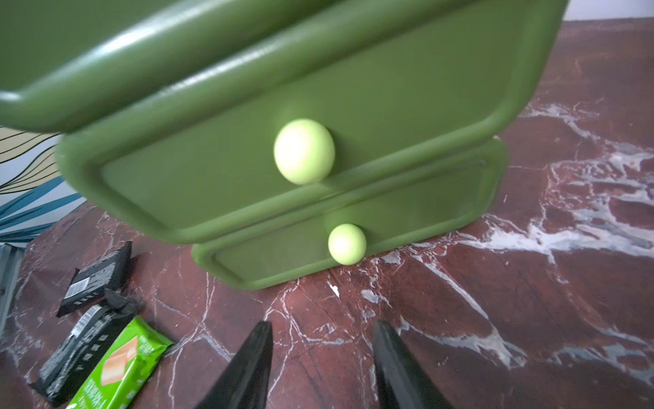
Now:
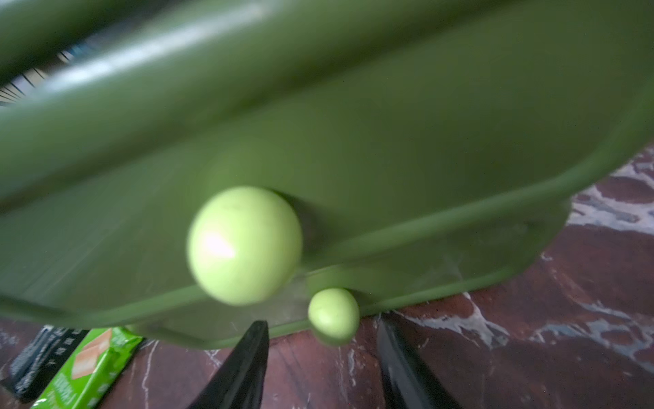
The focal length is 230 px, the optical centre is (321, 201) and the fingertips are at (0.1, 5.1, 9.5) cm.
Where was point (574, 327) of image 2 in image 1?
[590, 350]
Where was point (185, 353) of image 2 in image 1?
[208, 362]
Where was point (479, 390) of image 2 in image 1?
out of view
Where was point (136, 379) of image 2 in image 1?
[162, 386]
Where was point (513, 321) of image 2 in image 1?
[531, 342]
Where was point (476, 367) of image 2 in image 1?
[496, 387]
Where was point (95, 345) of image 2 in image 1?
[123, 352]
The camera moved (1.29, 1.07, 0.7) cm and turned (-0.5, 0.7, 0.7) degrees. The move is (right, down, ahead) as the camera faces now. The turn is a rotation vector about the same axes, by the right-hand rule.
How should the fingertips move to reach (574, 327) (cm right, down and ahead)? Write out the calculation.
In image 1: (590, 350)
Lens distortion: small, but non-square pixels can throw off triangulation
Depth by eye: about 11.0 cm
Right of the camera: about 12.1 cm
Down from the camera: about 5.6 cm
From the fingertips = (right, down, depth) - fingertips = (12.1, 5.6, 11.0) - (0.1, 5.1, 9.5) = (12.0, 0.5, 1.5) cm
Between the fingers? no
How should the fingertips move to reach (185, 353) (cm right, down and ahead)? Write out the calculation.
In image 1: (208, 362)
Lens distortion: small
Corrected for the turn = (208, 362) rotated by (0.5, -0.7, -0.7) degrees = (207, 361)
Parallax in x = 207 - 185 = 22 px
Pixels from centre = 207 - 321 = -114 px
Depth = (focal length * move right - pixels from centre * move ahead) / parallax = (230 * 1.29 - (-114) * 0.7) / 22 = (296.7 - (-79.8)) / 22 = 376.5 / 22 = 17.1 cm
Right of the camera: about -10.1 cm
Down from the camera: about 10.5 cm
From the fingertips = (right, down, depth) - fingertips = (-10.1, 10.5, 17.1) - (0.1, 5.1, 9.5) = (-10.2, 5.4, 7.6) cm
Between the fingers? no
